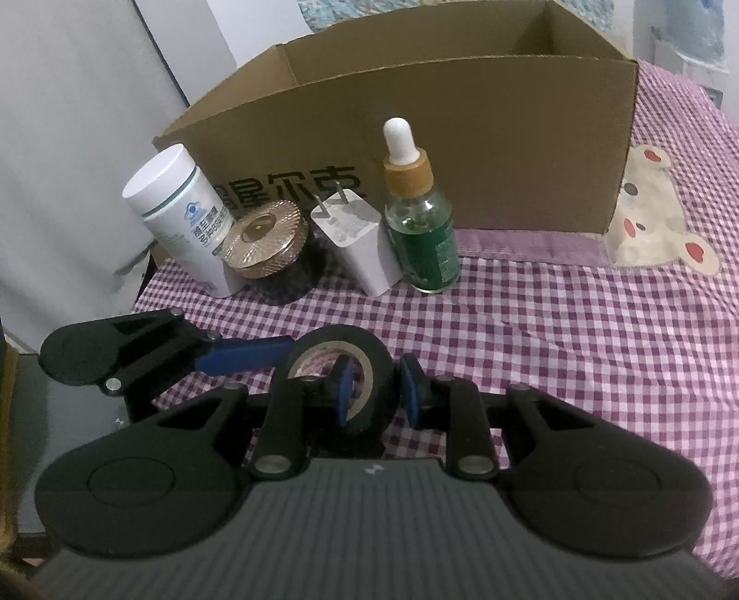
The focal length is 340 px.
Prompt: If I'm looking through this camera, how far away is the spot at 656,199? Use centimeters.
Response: 20.2 cm.

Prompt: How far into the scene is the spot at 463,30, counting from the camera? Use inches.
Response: 10.5 in.

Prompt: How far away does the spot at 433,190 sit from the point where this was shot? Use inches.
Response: 6.4 in.

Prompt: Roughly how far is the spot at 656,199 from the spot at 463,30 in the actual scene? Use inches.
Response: 9.5 in.

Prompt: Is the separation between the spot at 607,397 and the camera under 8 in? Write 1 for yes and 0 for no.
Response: 1

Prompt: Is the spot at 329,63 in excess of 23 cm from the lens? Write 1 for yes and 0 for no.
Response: 1

